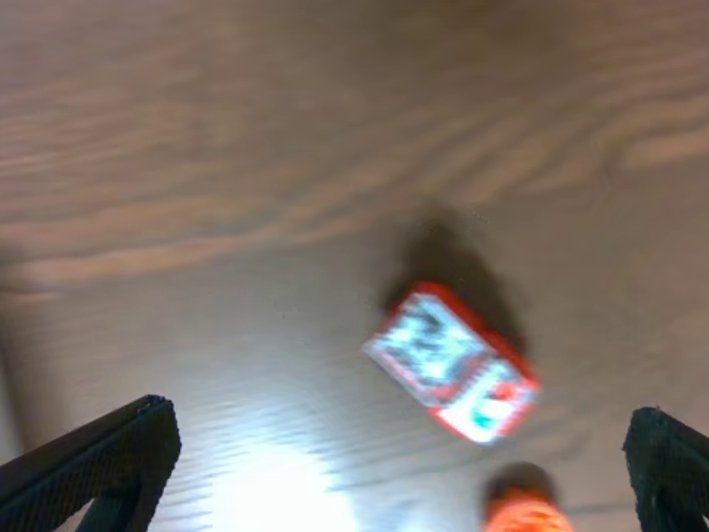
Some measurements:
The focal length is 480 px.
Only counting the approach direction, the colour cube is forward of the fingertip plane by 13 centimetres.
The lateral move that lines the hand up with the colour cube is 2 centimetres to the right.
